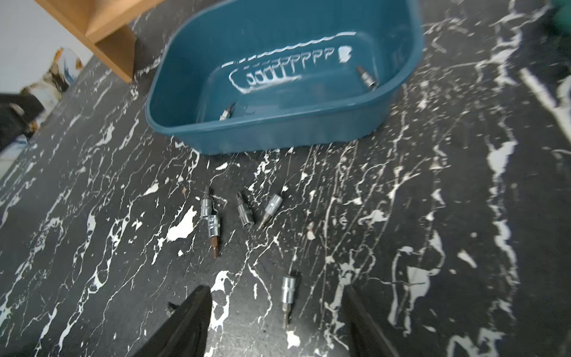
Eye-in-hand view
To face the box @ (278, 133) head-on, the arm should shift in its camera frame up.
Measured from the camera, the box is 177 mm away.
